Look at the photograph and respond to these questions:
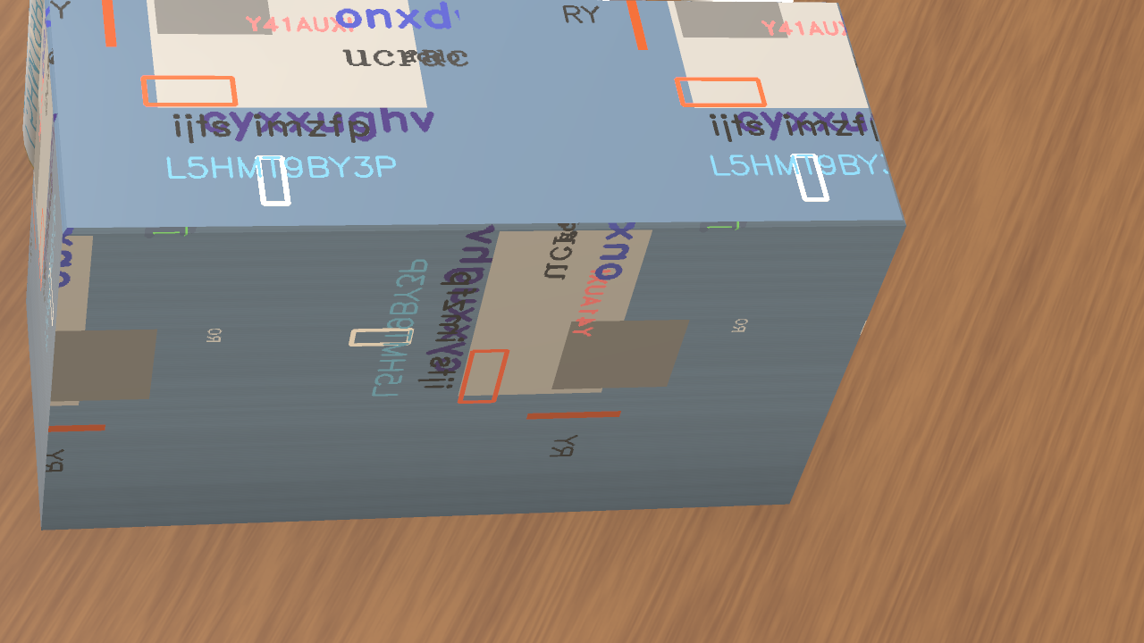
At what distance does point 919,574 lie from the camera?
0.625 metres

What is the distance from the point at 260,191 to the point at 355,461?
79mm

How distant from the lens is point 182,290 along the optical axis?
21.12 inches

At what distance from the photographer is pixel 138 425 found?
0.567 metres

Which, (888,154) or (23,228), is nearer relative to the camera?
(23,228)

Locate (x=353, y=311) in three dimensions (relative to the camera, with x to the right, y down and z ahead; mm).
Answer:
(-42, -2, 550)

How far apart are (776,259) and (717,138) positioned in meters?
0.026

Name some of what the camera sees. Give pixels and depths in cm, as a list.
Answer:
- box [442,255]: 54.1 cm

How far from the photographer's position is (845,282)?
56.9cm

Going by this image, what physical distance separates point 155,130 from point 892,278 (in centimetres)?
21.0

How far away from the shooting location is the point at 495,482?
60.4 cm

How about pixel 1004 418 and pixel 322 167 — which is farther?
pixel 1004 418

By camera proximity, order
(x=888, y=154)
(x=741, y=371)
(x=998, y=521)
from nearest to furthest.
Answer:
(x=741, y=371)
(x=998, y=521)
(x=888, y=154)

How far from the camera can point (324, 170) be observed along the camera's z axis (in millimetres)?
538

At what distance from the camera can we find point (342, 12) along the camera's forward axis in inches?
22.22

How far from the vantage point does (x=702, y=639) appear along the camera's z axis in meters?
0.604

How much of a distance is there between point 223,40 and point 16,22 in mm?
140

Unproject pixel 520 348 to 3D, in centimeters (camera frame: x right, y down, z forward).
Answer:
(-1.0, 0.5, 56.8)
